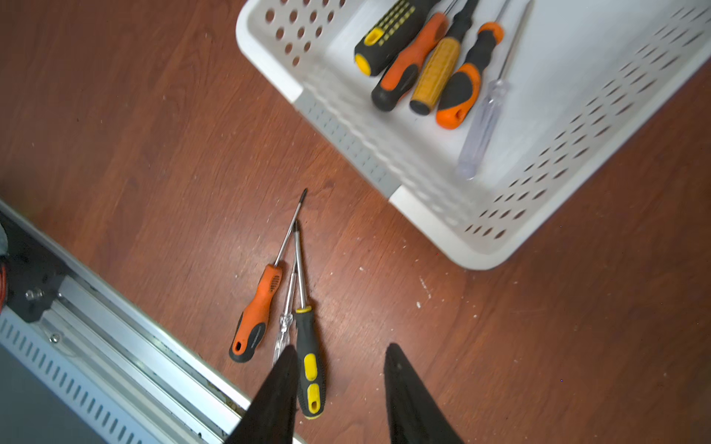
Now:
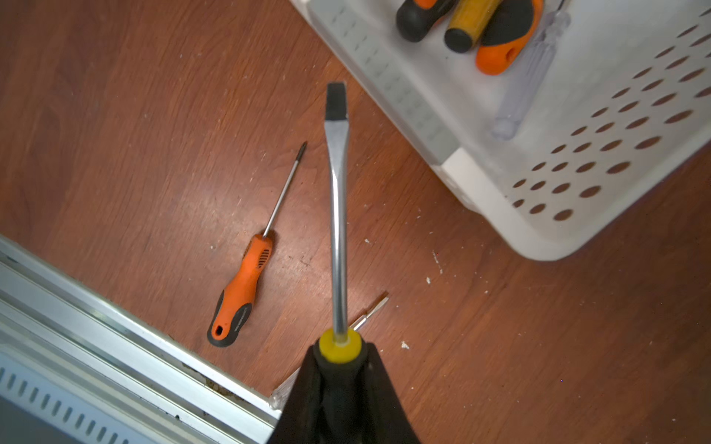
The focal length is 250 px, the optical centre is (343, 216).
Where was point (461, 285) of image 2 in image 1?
[450, 309]
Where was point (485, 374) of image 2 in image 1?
[486, 404]
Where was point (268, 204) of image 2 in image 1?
[280, 240]
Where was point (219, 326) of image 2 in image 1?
[238, 342]
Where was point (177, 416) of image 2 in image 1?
[199, 434]
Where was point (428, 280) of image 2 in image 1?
[418, 304]
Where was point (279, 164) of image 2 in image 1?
[289, 208]
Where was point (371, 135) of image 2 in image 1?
[360, 181]
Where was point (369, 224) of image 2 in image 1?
[362, 254]
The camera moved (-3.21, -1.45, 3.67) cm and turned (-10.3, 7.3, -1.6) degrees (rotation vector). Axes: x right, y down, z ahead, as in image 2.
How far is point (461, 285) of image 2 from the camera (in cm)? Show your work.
Same point in image 1: (450, 309)
Lens distortion: small
Without the rotation = (450, 309) rotated by (10.3, -7.3, 1.6) degrees = (408, 260)
Parallax in x = 408 − 461 = -53 px
Pixels from centre = 408 − 343 = 65 px
Depth = (focal length × move right − pixels from centre × move ahead) / parallax = (250 × (-3.21) − 65 × 3.67) / (-53) = (-802.5 − 238.55) / (-53) = -1041.05 / (-53) = 19.6 cm
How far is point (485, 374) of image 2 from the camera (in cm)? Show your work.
Same point in image 1: (486, 404)
Lens distortion: small, but non-square pixels can throw off triangulation
Estimated depth ≈ 20.8 cm
